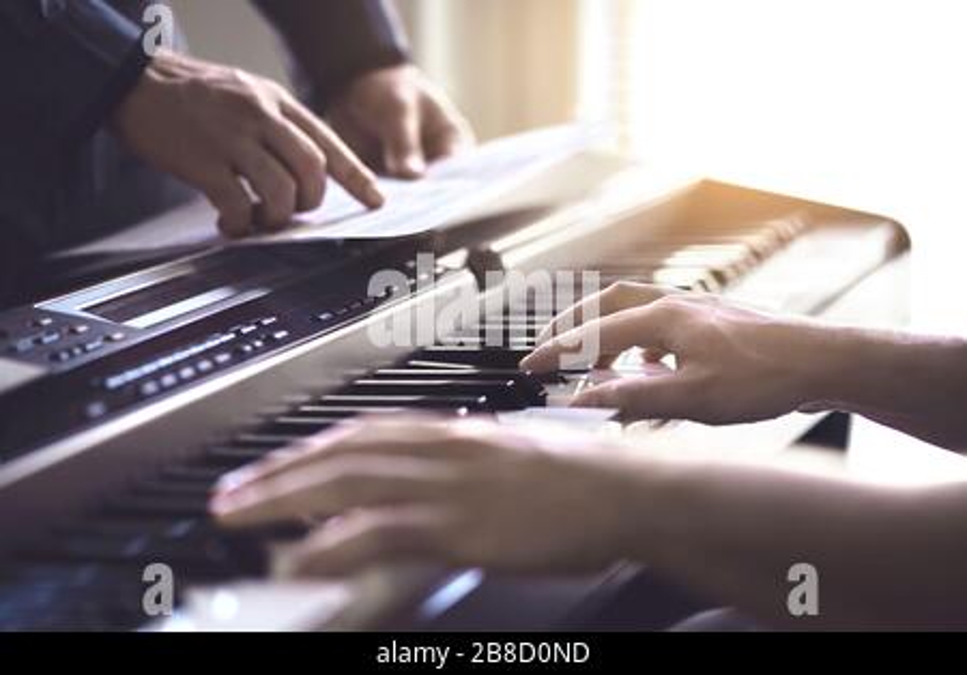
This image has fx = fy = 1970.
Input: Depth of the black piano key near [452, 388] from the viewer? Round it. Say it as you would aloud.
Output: Eighty-five centimetres.
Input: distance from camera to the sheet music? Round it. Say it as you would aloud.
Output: One hundred eight centimetres.
